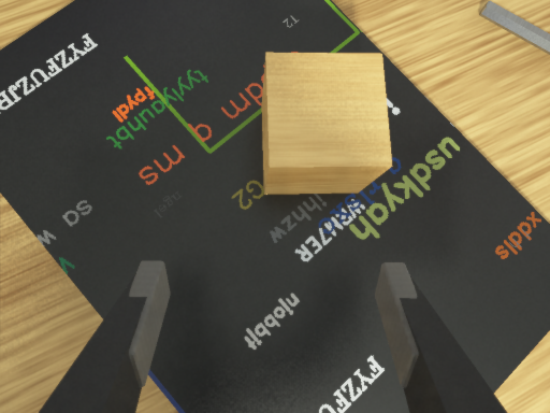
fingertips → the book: 34 millimetres.
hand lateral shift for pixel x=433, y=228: Right by 69 millimetres.
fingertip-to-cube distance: 54 millimetres.
